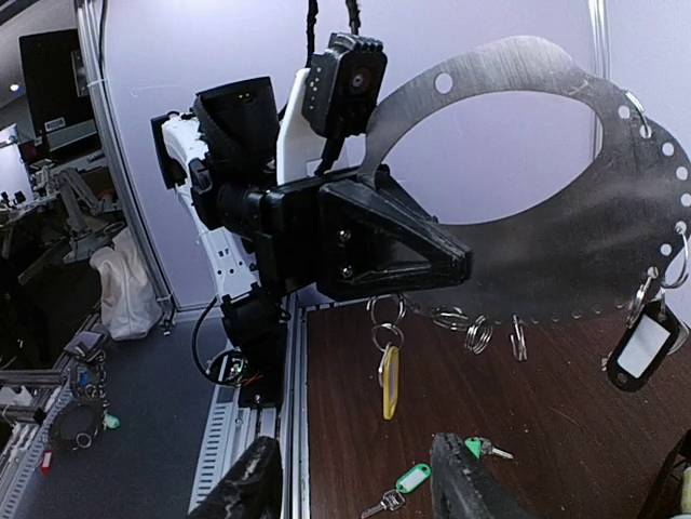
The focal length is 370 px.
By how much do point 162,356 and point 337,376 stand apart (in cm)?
35.7

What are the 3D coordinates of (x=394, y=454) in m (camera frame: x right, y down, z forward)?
(0.056, 0.251, 0.419)

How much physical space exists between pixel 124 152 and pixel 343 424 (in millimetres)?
634

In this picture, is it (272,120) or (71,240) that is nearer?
(272,120)

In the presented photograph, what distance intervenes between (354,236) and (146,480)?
0.478m

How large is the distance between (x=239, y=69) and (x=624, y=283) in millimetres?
648

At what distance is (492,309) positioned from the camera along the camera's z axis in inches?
6.28

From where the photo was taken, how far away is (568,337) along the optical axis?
0.536 m

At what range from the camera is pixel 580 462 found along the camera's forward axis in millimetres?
344

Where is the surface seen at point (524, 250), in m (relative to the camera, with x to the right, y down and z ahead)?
(0.071, -0.003, 0.140)

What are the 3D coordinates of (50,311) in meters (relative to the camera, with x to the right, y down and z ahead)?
(-2.417, 0.445, 2.249)

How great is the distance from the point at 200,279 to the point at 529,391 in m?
0.671

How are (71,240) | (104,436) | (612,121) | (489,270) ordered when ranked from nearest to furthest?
(612,121)
(489,270)
(104,436)
(71,240)

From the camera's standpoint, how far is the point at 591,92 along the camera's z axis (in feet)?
0.326

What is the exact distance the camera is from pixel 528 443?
39.0cm

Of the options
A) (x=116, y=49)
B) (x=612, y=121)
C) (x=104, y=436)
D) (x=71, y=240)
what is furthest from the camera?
(x=71, y=240)

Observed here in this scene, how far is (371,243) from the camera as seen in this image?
19.6 cm

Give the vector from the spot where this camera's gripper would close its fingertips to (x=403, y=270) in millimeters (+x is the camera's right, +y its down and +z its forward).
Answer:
(25, -47, 94)

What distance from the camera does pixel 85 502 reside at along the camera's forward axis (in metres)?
0.348

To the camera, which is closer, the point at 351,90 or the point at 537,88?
the point at 537,88

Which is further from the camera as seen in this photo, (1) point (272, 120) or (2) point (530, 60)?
(1) point (272, 120)

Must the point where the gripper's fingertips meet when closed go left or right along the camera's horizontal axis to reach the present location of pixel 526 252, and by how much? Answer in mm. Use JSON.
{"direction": "right", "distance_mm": 71}

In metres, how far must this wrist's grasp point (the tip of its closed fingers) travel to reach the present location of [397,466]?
0.375

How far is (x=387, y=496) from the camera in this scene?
365 mm

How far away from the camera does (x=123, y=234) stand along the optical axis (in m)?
0.773

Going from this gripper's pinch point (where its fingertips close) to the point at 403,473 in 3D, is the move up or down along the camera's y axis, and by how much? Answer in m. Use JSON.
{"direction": "down", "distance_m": 0.209}

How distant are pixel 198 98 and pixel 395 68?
0.473m
